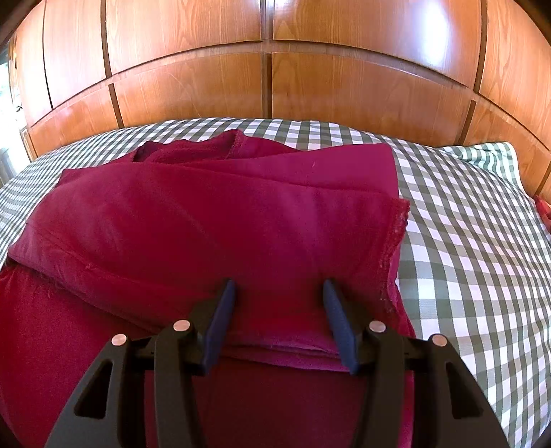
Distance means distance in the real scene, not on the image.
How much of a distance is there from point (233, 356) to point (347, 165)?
5.51 inches

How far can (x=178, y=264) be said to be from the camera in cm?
11.4

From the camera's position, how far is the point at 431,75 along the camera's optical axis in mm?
238

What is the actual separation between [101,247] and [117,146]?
0.270m

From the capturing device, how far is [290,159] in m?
0.156

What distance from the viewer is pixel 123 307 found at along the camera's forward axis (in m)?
0.096

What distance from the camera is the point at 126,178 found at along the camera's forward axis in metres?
0.147

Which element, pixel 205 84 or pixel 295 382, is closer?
pixel 295 382

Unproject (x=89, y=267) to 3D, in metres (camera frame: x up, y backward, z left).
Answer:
(-0.028, -0.108, 0.125)

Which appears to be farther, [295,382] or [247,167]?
[247,167]

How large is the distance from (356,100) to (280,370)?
0.378 metres

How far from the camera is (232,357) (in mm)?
87

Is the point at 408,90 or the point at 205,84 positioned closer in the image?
the point at 408,90

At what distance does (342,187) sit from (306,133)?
16.1cm

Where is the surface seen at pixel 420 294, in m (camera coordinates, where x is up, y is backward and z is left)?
(-0.047, -0.121, -0.099)

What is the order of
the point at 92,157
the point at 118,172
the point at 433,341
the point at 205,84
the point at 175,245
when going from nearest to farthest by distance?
the point at 433,341 < the point at 175,245 < the point at 118,172 < the point at 92,157 < the point at 205,84

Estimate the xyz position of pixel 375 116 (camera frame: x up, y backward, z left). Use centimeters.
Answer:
(18.5, -32.0, -17.0)

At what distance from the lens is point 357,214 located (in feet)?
0.414

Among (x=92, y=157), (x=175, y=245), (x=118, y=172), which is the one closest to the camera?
(x=175, y=245)

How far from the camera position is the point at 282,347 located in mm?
89

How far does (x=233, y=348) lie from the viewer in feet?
0.293

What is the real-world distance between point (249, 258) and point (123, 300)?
0.079 m

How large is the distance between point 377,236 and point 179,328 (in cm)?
11.0
